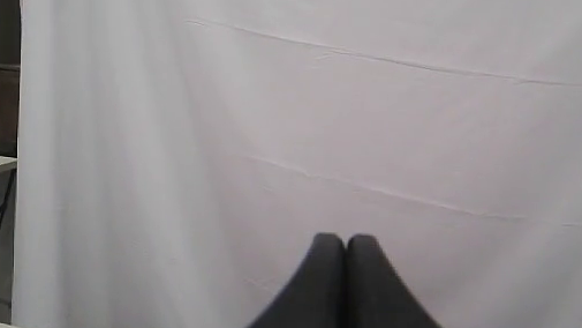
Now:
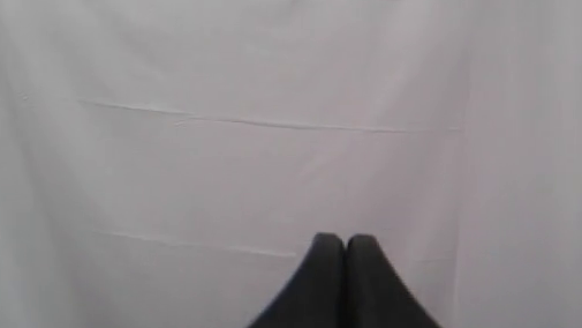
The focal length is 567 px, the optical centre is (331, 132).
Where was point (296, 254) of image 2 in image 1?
[430, 200]
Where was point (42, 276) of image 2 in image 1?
[192, 186]
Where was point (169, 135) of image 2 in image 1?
[313, 67]
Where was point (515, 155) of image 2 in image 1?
out of view
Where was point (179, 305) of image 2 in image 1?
[311, 231]
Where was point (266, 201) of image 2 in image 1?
[404, 143]
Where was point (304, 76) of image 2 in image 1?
[459, 15]
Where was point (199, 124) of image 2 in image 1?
[343, 58]
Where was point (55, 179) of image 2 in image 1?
[207, 99]
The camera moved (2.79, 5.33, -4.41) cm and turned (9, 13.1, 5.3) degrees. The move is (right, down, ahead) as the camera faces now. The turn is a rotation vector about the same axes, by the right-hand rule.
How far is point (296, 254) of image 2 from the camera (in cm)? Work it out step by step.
Same point in image 1: (430, 200)
Lens distortion: small
With the camera's turn undone = (430, 200) rotated by (-9, -13.1, -5.3) degrees = (310, 288)
Shift in y = 288 - 254 = 34 px
Pixels from centre = 288 - 132 = 156 px
Depth = (focal length × move down - pixels from centre × move ahead) / shift = (567 × 5.33 - 156 × (-4.41)) / 34 = (3022.11 - (-687.96)) / 34 = 3710.07 / 34 = 109.1 cm
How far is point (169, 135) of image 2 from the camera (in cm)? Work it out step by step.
Same point in image 1: (313, 67)
Lens distortion: small
With the camera's turn undone = (313, 67) rotated by (-9, -13.1, -5.3) degrees = (178, 164)
Shift in y = 164 - 135 = 29 px
Pixels from centre = 164 - 132 = 32 px
Depth = (focal length × move down - pixels from centre × move ahead) / shift = (567 × 5.33 - 32 × (-4.41)) / 29 = (3022.11 - (-141.12)) / 29 = 3163.23 / 29 = 109.1 cm
